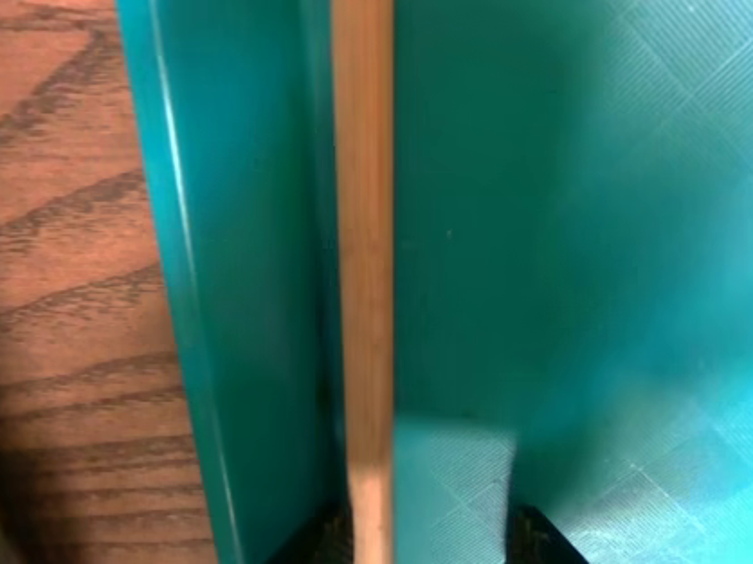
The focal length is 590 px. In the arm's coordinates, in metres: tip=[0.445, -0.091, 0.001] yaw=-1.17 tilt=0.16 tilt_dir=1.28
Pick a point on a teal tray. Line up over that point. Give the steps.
Teal tray: at (701, 172)
Going straight down, the gripper lands at: (428, 522)
Gap right in the image ~ 0.035 m
Gap up in the image ~ 0.057 m
Image right, in the arm's axes = (cos(yaw), sin(yaw)) = (cos(-1.17), sin(-1.17)) = (0.390, -0.921)
Image up, in the arm's axes = (-sin(yaw), cos(yaw)) = (0.921, 0.390)
Move = gap right * image right + gap up * image up = 0.035 * (0.390, -0.921) + 0.057 * (0.921, 0.390) = (0.066, -0.010) m
New position = tip + move = (0.445, -0.091) + (0.066, -0.010) = (0.511, -0.101) m
Length of the move = sqrt(0.066**2 + (-0.010)**2) = 0.067 m
Lined up already (within 0.02 m)? 0.067 >= 0.02, so no
